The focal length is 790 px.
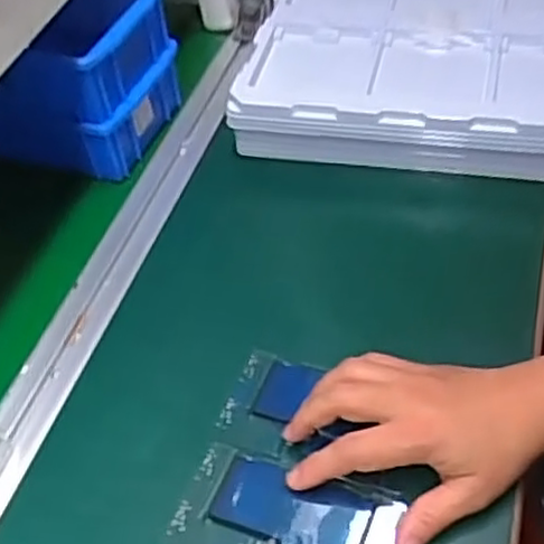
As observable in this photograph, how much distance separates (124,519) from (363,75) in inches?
15.80

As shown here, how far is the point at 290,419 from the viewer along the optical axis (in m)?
0.495

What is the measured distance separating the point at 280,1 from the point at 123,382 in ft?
1.329

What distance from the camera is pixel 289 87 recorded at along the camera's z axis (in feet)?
2.130

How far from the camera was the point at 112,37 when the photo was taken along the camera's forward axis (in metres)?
0.624

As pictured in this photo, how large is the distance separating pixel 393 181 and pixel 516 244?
0.378 feet

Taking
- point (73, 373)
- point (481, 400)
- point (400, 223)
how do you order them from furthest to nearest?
point (400, 223), point (73, 373), point (481, 400)

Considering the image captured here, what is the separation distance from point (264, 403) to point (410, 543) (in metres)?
0.130

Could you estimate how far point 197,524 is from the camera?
1.488 feet

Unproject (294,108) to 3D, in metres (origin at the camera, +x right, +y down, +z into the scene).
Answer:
(0.019, -0.131, 0.637)

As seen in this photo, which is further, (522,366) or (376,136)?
(376,136)

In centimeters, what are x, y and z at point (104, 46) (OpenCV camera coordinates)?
(-12.8, -17.2, 61.7)

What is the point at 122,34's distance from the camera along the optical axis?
62.7cm

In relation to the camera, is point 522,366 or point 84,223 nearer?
point 522,366

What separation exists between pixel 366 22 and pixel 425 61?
3.00 inches

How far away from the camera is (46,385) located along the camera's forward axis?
549 millimetres

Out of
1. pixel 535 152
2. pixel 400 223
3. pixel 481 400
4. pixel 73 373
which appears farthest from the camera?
pixel 400 223

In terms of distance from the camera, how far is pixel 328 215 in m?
0.670

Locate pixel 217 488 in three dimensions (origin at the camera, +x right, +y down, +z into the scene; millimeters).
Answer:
(-32, 128, 466)

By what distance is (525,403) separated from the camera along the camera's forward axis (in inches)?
17.23

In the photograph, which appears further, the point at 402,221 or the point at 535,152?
the point at 402,221

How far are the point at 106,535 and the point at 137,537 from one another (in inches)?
0.77

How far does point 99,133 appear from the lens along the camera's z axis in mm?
645
